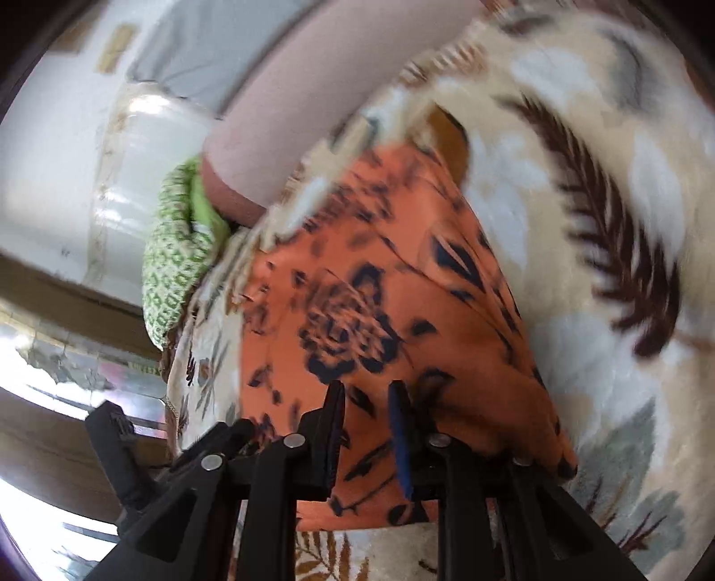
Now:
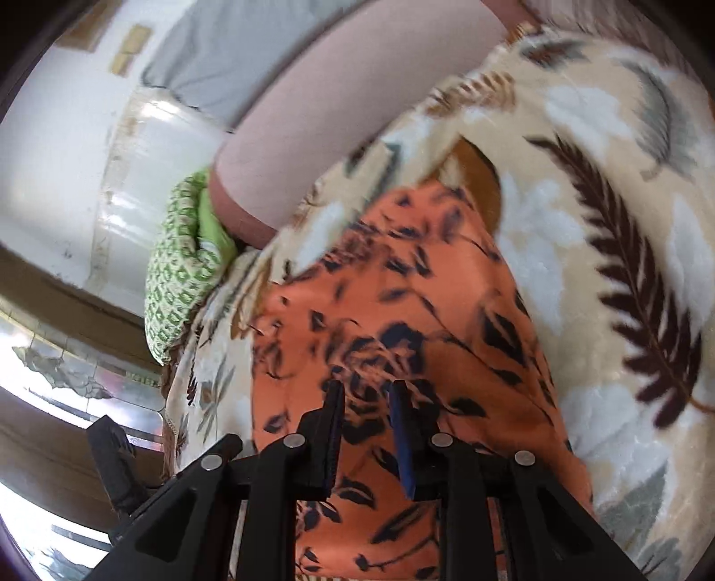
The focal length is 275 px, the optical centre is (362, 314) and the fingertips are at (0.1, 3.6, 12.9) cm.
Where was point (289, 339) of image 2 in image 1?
[274, 299]
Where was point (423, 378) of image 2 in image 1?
[386, 313]
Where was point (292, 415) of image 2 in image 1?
[274, 366]
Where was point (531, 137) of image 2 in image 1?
[498, 97]
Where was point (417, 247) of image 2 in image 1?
[382, 197]
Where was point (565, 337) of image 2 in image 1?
[531, 271]
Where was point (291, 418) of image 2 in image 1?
[273, 369]
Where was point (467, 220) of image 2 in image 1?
[427, 169]
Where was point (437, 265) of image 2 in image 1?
[399, 209]
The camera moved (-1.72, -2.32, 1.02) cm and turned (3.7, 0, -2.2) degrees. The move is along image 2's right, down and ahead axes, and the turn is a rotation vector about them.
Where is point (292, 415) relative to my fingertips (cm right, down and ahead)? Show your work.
Same point in image 1: (274, 366)
Lens distortion: too large to triangulate
Depth by eye ≈ 17.8 cm
Right of the camera ≈ -4.9 cm
Down from the camera ≈ 7.0 cm
From the fingertips = (right, down, depth) - fingertips = (-4.9, 7.0, 17.8) - (0.1, 3.6, 12.9) = (-5.0, 3.4, 4.9) cm
Is that point where the fingertips would close? no
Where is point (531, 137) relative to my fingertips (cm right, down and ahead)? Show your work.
Same point in image 1: (498, 97)
Lens distortion: too large to triangulate
Depth by eye ≈ 16.7 cm
Right of the camera ≈ 14.7 cm
Down from the camera ≈ -15.4 cm
From the fingertips = (right, down, depth) - fingertips = (14.7, -15.4, 16.7) - (0.1, 3.6, 12.9) = (14.6, -19.0, 3.8) cm
Is that point where the fingertips would close? no
